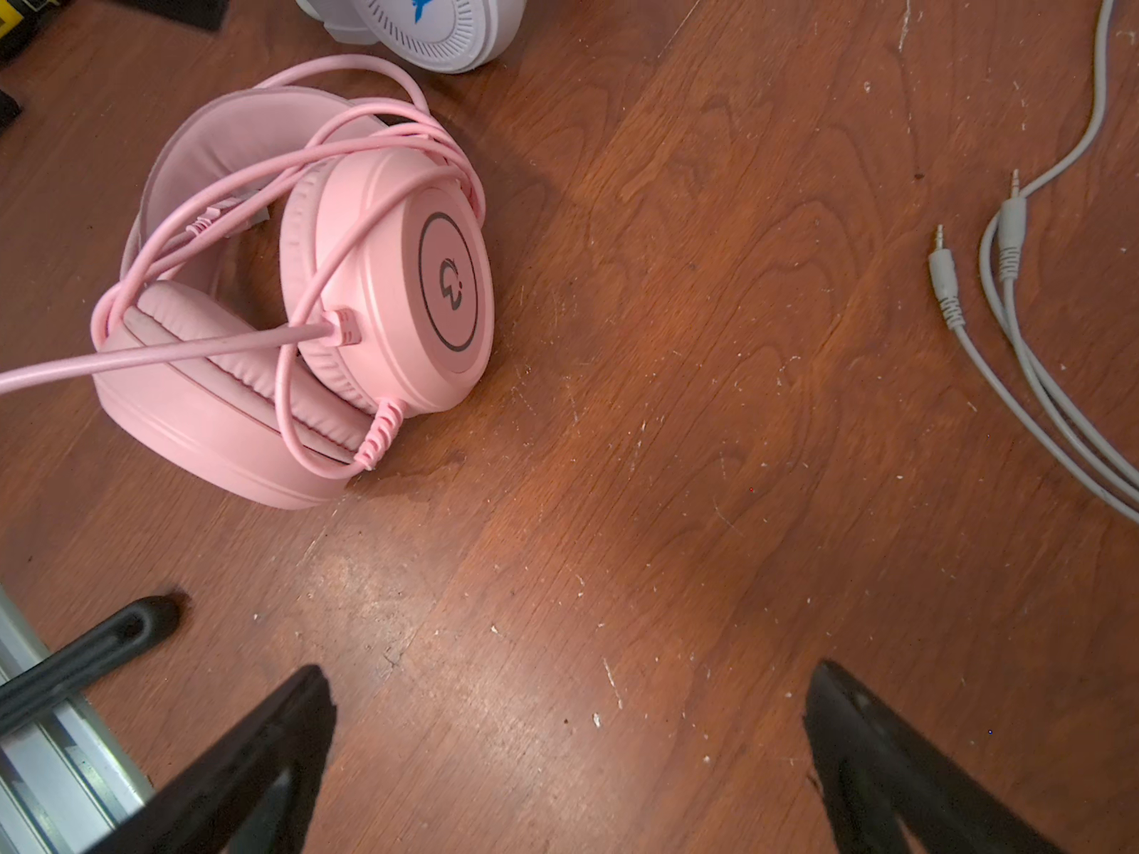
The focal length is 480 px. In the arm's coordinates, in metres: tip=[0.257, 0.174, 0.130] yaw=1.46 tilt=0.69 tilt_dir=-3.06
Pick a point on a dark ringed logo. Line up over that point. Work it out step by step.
Dark ringed logo: at (450, 285)
Spot straight below the gripper: (605, 596)
Offset right in the picture ≈ -0.058 m
Offset up in the picture ≈ 0.121 m
Picture right, in the arm's axes = (cos(yaw), sin(yaw)) = (cos(1.46), sin(1.46)) = (0.111, 0.994)
Picture up, in the arm's axes = (-sin(yaw), cos(yaw)) = (-0.994, 0.111)
Move = offset right × picture right + offset up × picture up = -0.058 × (0.111, 0.994) + 0.121 × (-0.994, 0.111) = (-0.127, -0.044) m
New position = tip + move = (0.257, 0.174) + (-0.127, -0.044) = (0.130, 0.130) m
Length of the move = √((-0.127)² + (-0.044)²) = 0.134 m
Lined up to begin with (within 0.02 m)? 0.134 ≥ 0.02, so no
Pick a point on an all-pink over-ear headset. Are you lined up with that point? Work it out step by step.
All-pink over-ear headset: at (354, 296)
Spot straight below the gripper: (605, 596)
Offset right in the picture ≈ -0.073 m
Offset up in the picture ≈ 0.099 m
Picture right, in the arm's axes = (cos(yaw), sin(yaw)) = (cos(1.46), sin(1.46)) = (0.111, 0.994)
Picture up, in the arm's axes = (-sin(yaw), cos(yaw)) = (-0.994, 0.111)
Move = offset right × picture right + offset up × picture up = -0.073 × (0.111, 0.994) + 0.099 × (-0.994, 0.111) = (-0.107, -0.062) m
New position = tip + move = (0.257, 0.174) + (-0.107, -0.062) = (0.150, 0.112) m
Length of the move = √((-0.107)² + (-0.062)²) = 0.124 m
Lined up (within 0.02 m)? 0.124 ≥ 0.02, so no
